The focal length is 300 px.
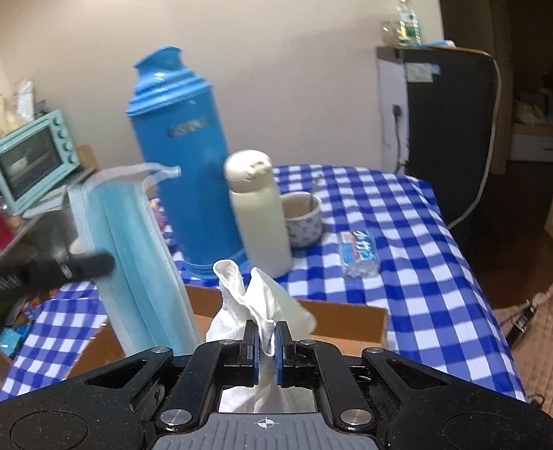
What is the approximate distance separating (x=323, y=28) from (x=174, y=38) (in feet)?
1.731

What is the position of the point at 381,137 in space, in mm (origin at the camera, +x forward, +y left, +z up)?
(1107, -402, 344)

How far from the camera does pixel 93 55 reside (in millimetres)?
947

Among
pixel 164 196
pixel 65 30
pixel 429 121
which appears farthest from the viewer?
pixel 65 30

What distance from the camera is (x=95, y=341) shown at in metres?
0.324

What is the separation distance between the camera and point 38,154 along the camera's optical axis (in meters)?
0.967

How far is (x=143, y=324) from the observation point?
0.200 meters

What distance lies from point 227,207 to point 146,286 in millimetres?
267

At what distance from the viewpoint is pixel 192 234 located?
46.0 centimetres

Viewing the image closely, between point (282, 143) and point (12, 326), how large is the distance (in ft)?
4.046

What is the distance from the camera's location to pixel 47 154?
3.307ft

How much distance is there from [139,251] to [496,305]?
60.28 inches

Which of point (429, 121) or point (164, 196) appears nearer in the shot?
point (164, 196)

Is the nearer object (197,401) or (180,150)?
(197,401)

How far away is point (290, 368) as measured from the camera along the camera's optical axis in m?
0.084

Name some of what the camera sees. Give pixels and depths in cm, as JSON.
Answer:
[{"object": "blue checked tablecloth", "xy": [410, 237], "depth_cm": 49.0}, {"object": "tall blue thermos", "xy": [184, 155], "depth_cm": 39.0}, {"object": "crumpled white cloth", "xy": [261, 295], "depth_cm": 13.3}, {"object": "open cardboard box", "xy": [348, 323], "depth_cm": 32.8}]

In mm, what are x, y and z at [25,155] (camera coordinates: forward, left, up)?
(903, 993, 311)

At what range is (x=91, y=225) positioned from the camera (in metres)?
0.180
